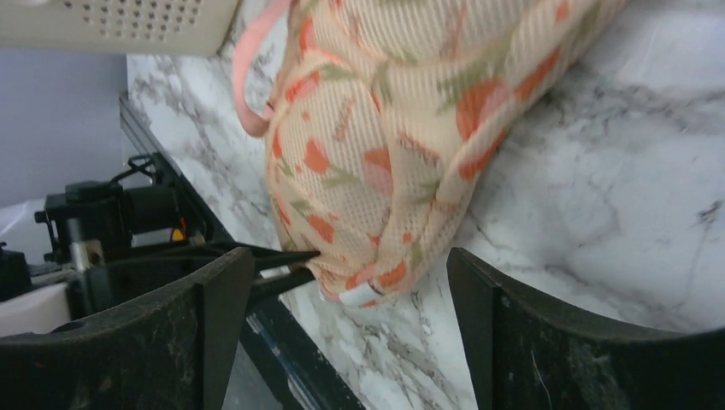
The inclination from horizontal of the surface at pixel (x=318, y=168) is 10°.
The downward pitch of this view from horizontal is 42°.
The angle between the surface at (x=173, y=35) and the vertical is 7°.
